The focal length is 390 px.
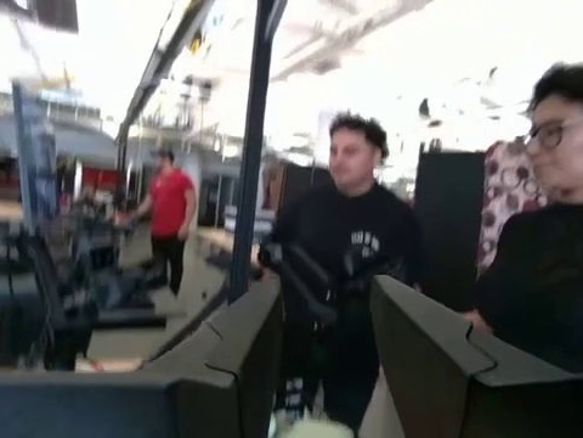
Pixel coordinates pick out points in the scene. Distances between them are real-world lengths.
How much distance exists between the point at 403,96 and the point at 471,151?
2.396 m

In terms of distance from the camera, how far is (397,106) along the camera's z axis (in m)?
4.675

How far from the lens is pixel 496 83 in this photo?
3920 mm

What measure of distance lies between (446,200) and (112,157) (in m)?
3.682

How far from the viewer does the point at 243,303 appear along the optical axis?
0.280ft

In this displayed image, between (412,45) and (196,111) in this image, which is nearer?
(412,45)

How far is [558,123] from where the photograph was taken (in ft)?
2.311

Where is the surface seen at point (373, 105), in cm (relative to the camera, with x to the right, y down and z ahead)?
(96.6, -133.8, 464.8)

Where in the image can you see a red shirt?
(169, 201)

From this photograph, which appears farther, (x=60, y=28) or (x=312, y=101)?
(x=312, y=101)

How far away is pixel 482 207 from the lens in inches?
93.01

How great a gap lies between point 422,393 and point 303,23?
3.773 m

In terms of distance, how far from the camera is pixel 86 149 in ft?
14.602

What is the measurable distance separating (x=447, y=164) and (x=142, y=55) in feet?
10.184

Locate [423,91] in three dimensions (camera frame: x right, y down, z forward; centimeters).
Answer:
(149.0, -143.4, 444.7)

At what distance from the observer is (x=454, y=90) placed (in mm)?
4253

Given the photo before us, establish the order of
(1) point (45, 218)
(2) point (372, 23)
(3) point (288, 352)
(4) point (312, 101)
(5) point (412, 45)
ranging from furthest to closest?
(4) point (312, 101)
(5) point (412, 45)
(2) point (372, 23)
(1) point (45, 218)
(3) point (288, 352)

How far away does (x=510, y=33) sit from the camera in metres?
3.321
